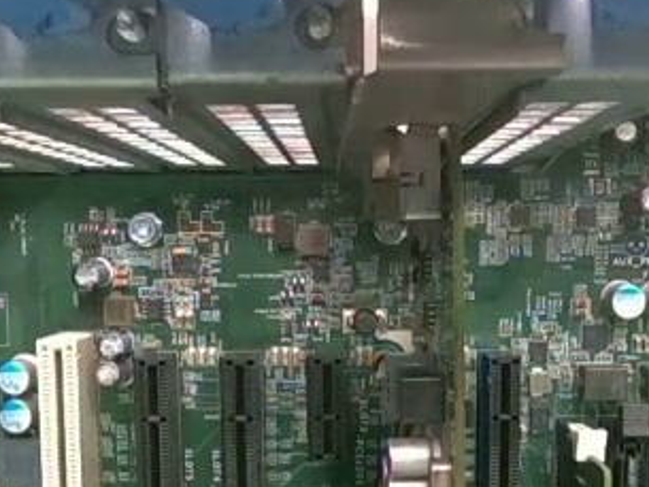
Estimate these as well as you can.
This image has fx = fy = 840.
Estimate the distance between the camera and the green motherboard @ (252,256). (in inches)

Roughly 8 in.

